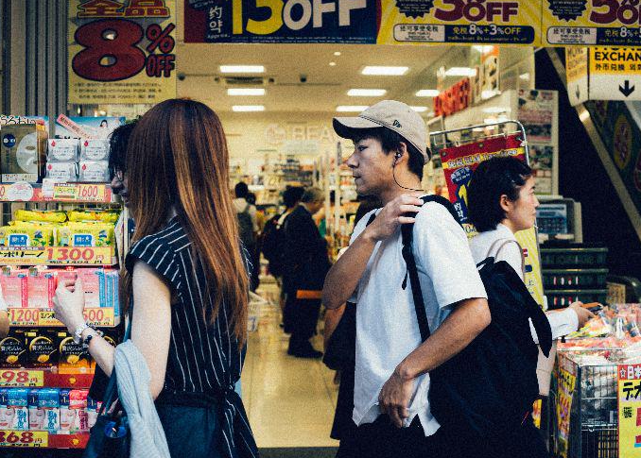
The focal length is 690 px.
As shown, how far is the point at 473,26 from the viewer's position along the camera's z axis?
4.55 meters

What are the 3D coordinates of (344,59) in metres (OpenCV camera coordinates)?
(0.39, -2.75, 11.24)

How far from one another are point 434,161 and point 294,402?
16.9ft

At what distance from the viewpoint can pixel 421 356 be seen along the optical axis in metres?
1.79

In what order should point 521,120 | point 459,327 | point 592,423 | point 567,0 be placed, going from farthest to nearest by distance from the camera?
point 521,120 → point 567,0 → point 592,423 → point 459,327

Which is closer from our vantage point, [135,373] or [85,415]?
[135,373]

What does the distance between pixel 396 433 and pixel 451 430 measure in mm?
148

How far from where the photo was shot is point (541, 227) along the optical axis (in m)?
5.65

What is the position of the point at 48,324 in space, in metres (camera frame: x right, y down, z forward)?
(-1.18, 0.41, 3.00)

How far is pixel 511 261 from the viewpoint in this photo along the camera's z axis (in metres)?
2.78

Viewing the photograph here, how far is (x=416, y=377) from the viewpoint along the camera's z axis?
1797 millimetres

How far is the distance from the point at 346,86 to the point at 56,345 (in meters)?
11.4

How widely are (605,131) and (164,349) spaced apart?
707 centimetres

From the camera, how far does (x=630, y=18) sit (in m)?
4.60

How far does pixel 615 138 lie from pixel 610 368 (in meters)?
5.04

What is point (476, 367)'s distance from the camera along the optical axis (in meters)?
1.95

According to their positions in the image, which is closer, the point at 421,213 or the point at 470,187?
the point at 421,213

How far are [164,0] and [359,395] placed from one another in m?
2.85

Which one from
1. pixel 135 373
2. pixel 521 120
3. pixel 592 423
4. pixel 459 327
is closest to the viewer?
pixel 135 373

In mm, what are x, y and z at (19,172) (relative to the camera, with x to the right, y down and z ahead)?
(-1371, -258, 3156)

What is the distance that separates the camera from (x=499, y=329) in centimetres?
213

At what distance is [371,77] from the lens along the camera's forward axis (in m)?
13.0
